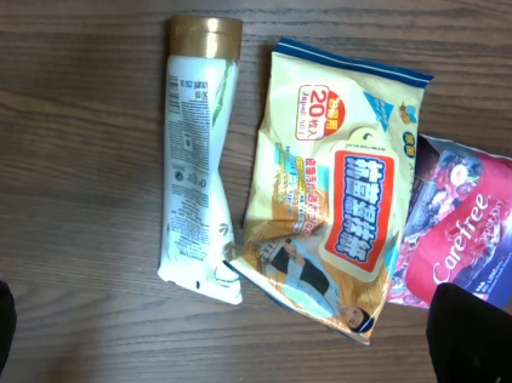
Input: Suppose you tipped the photo onto its side so its top edge faced right. Which of the yellow packet seen at <336, 142> or the shiny gold cap seen at <204, 35> would sit nearer the right edge?
Output: the shiny gold cap
Input: Is it a mistake to try to cover the shiny gold cap seen at <204, 35> with a cloth cut exactly to the outline of the yellow packet seen at <336, 142>?
Output: no
Input: To increase the gap between the shiny gold cap seen at <204, 35> and the yellow packet seen at <336, 142> by moving only the shiny gold cap seen at <204, 35>, do I sweep it left or right in the image?
Output: left
Input: After rotating the picture half a turn, is the shiny gold cap seen at <204, 35> on the left or right of the yellow packet seen at <336, 142>?
Output: right
Input: If the robot must leave behind whichever item appears nearer the bottom of the photo, which of the shiny gold cap seen at <204, 35> or the yellow packet seen at <336, 142> does it take?
Output: the shiny gold cap
Input: Which of the yellow packet seen at <336, 142> or the shiny gold cap seen at <204, 35> would leave less free room in a box after being packed?
Output: the yellow packet
